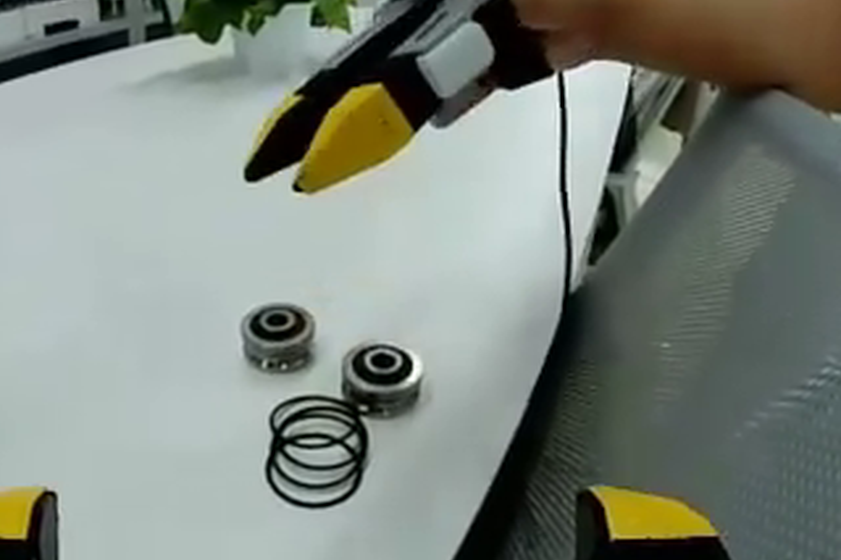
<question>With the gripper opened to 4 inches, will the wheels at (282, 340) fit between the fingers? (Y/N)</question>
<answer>Y</answer>
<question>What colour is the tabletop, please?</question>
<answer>The tabletop is white.</answer>
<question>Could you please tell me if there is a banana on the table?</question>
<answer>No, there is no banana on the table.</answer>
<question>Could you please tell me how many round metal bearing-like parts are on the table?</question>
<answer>There are two round metal parts on the table.</answer>
